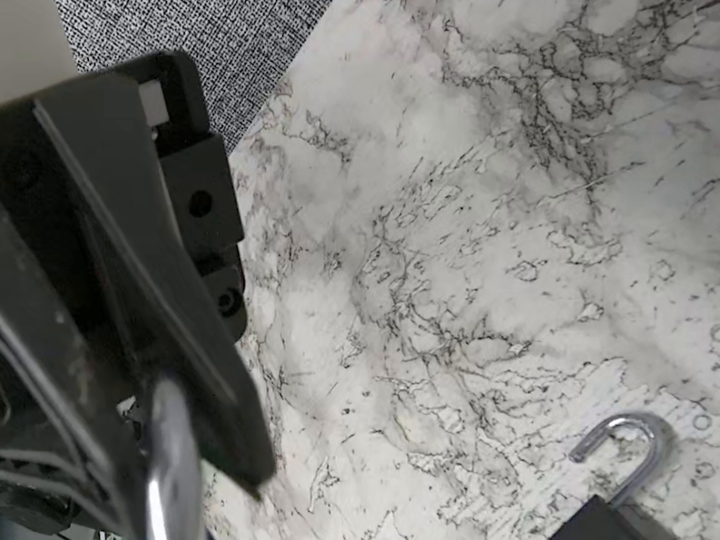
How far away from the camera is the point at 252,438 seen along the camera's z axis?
0.072 metres

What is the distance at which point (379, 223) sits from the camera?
412 mm

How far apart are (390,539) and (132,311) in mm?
256

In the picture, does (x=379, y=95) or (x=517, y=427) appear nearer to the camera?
(x=517, y=427)

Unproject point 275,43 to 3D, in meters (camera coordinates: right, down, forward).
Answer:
(-0.095, -0.221, 0.654)

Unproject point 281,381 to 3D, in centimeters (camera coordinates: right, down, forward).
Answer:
(-5.6, 7.1, 41.2)

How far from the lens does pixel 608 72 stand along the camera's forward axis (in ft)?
1.130

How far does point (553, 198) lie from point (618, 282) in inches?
2.22

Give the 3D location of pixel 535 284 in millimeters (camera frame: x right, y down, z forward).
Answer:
(75, 8, 318)

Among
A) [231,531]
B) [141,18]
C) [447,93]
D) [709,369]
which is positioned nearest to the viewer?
[709,369]

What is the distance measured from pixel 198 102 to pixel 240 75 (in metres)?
0.543

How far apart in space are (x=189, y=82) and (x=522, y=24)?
30.0cm

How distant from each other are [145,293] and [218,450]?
0.022m

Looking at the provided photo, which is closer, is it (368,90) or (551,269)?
(551,269)

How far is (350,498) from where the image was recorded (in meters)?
0.330

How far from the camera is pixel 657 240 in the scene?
29.0cm

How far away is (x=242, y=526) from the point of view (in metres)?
0.376

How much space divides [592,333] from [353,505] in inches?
5.46

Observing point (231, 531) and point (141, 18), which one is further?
point (141, 18)

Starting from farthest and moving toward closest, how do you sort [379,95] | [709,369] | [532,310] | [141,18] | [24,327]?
[141,18] → [379,95] → [532,310] → [709,369] → [24,327]

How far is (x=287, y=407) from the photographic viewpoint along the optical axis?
15.65 inches

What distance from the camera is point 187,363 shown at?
0.234 feet

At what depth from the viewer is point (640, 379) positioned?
26.8 cm
